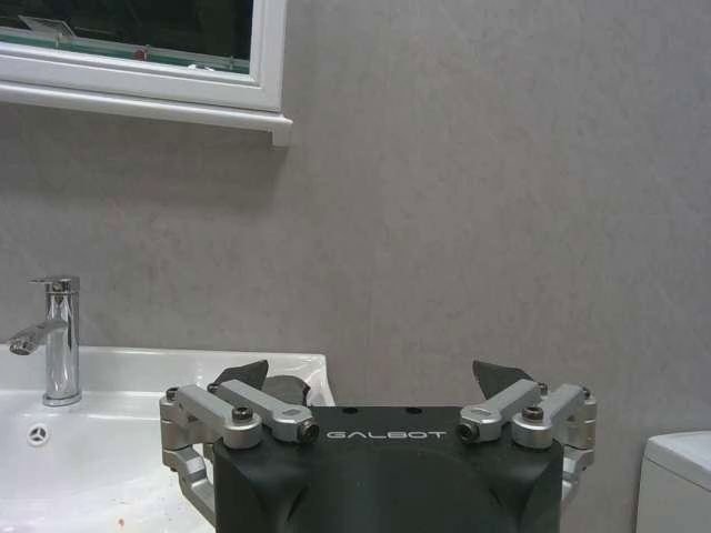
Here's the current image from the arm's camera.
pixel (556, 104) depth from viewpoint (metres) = 0.83
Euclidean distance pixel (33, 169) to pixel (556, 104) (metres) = 0.93
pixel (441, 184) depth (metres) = 0.80
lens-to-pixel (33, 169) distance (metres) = 0.68
